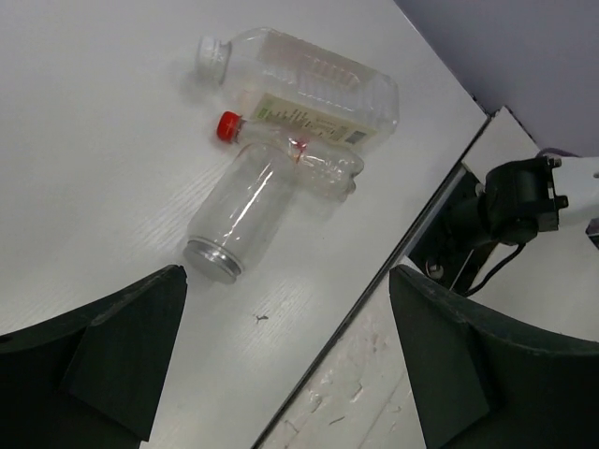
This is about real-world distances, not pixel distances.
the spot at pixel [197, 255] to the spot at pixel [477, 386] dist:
26.3 cm
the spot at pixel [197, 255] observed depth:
30.9 cm
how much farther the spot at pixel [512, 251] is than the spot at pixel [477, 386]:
48.9 cm
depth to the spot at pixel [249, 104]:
39.1 cm
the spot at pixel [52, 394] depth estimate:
7.0 cm
